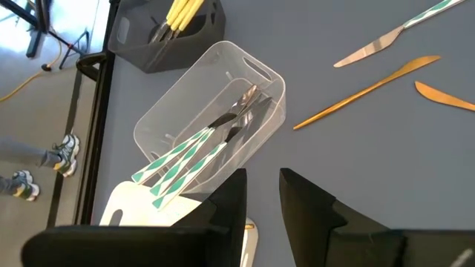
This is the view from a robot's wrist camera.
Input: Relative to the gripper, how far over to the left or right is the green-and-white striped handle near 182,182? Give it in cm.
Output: left 7.8 cm
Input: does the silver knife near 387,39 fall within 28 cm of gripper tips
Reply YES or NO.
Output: NO
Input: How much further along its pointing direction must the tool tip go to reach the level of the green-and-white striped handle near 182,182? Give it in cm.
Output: 15.1 cm
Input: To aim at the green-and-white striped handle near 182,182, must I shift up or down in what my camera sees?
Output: down
